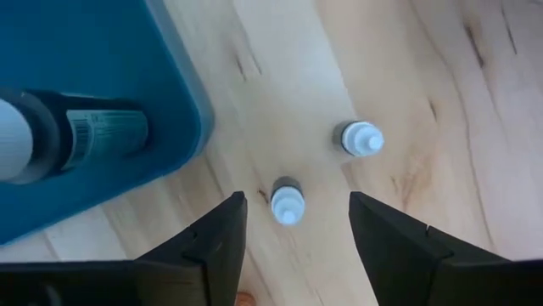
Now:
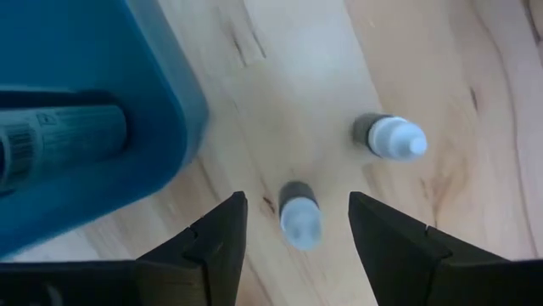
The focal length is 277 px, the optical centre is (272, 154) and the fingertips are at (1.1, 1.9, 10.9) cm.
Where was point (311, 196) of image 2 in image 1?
[298, 187]
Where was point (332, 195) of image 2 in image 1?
[316, 189]
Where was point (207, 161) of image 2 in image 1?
[212, 157]
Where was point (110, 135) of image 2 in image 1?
[137, 134]
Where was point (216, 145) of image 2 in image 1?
[220, 145]
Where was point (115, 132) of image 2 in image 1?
[140, 132]
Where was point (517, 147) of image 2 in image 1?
[470, 149]
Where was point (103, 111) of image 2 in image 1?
[132, 115]
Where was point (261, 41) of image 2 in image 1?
[259, 61]
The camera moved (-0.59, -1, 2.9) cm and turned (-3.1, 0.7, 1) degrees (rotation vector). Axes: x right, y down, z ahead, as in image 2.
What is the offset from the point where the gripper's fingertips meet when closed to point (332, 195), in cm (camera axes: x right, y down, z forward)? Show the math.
Same point in image 1: (316, 189)
Lens distortion: small
Corrected for the turn = (316, 189) rotated by (3.1, -0.7, -1) degrees = (313, 173)
Disparity in y = 173 - 195 = -22 px
Pixels from centre = 173 - 154 = 19 px
Depth = (focal length * move down - pixels from centre * move ahead) / disparity = (277 * (-1) - 19 * 2.9) / (-22) = (-277 - 55.1) / (-22) = -332.1 / (-22) = 15.1 cm
Right of the camera = (x - centre x) * depth / focal length = (332 - 272) * 15.1 / 277 = 3.3 cm
Down from the camera = (y - centre y) * depth / focal length = (195 - 154) * 15.1 / 277 = 2.2 cm
Offset = (right, down, depth) - fingertips = (3.3, 2.2, 15.1) - (1.1, 1.9, 10.9) = (2.2, 0.3, 4.2) cm
Would the fingertips close on that exact spot? no
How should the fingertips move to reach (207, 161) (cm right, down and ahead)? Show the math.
Same point in image 1: (212, 157)
Lens distortion: small
Corrected for the turn = (212, 157) rotated by (3.1, -0.7, -1) degrees = (208, 143)
Disparity in y = 143 - 161 = -18 px
Pixels from centre = 143 - 154 = -11 px
Depth = (focal length * move down - pixels from centre * move ahead) / disparity = (277 * (-1) - (-11) * 2.9) / (-18) = (-277 - (-31.9)) / (-18) = -245.1 / (-18) = 13.6 cm
Right of the camera = (x - centre x) * depth / focal length = (207 - 272) * 13.6 / 277 = -3.2 cm
Down from the camera = (y - centre y) * depth / focal length = (161 - 154) * 13.6 / 277 = 0.3 cm
Offset = (right, down, depth) - fingertips = (-3.2, 0.3, 13.6) - (1.1, 1.9, 10.9) = (-4.3, -1.6, 2.7) cm
Would the fingertips close on that exact spot? no
